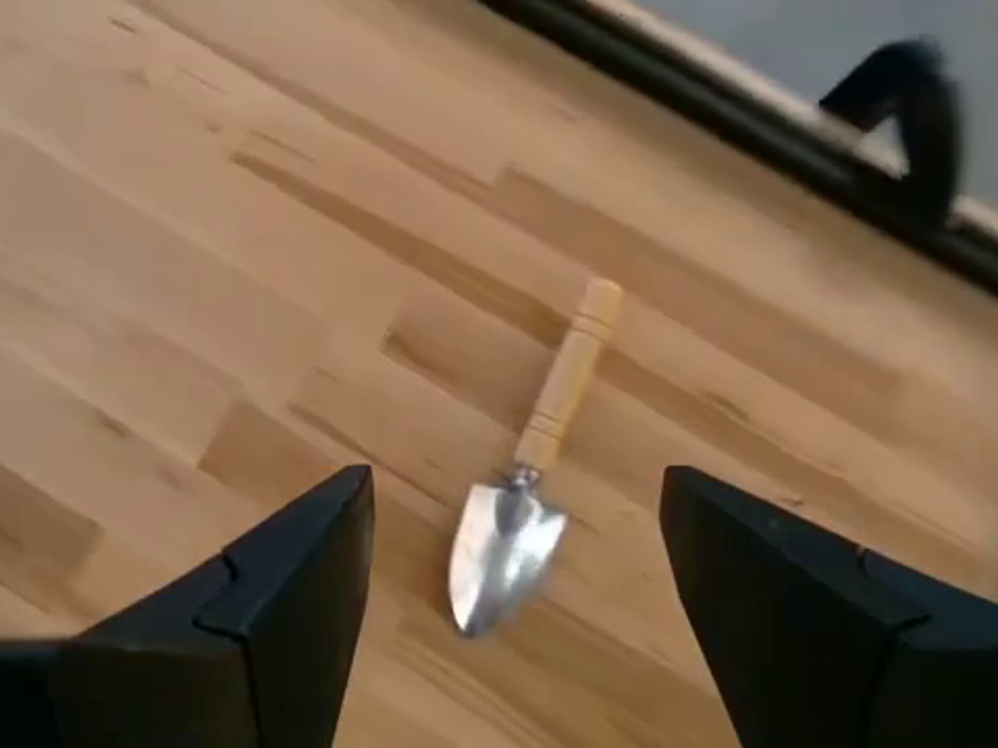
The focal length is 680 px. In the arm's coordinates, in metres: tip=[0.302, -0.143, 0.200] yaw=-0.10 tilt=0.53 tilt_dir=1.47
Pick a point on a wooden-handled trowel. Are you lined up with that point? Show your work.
Wooden-handled trowel: at (510, 528)
Where the gripper would land: (492, 490)
Offset right in the picture ≈ 0.008 m
Offset up in the picture ≈ -0.016 m
Picture right, in the arm's axes = (cos(yaw), sin(yaw)) = (cos(-0.10), sin(-0.10)) = (0.995, -0.100)
Picture up, in the arm's axes = (-sin(yaw), cos(yaw)) = (0.100, 0.995)
Move = offset right · picture right + offset up · picture up = 0.008 · (0.995, -0.100) + (-0.016) · (0.100, 0.995) = (0.006, -0.017) m
Target = tip + move = (0.302, -0.143) + (0.006, -0.017) = (0.308, -0.160) m
Distance to move = √(0.006² + (-0.017)²) = 0.018 m
Lined up (within 0.02 m)? 0.018 < 0.02, so yes
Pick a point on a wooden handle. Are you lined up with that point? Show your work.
Wooden handle: at (599, 310)
Where the gripper would land: (492, 490)
Offset right in the picture ≈ 0.052 m
Offset up in the picture ≈ 0.086 m
Picture right, in the arm's axes = (cos(yaw), sin(yaw)) = (cos(-0.10), sin(-0.10)) = (0.995, -0.100)
Picture up, in the arm's axes = (-sin(yaw), cos(yaw)) = (0.100, 0.995)
Move = offset right · picture right + offset up · picture up = 0.052 · (0.995, -0.100) + 0.086 · (0.100, 0.995) = (0.060, 0.080) m
Target = tip + move = (0.302, -0.143) + (0.060, 0.080) = (0.362, -0.063) m
Distance to move = √(0.060² + 0.080²) = 0.100 m
Lined up (within 0.02 m)? 0.100 ≥ 0.02, so no
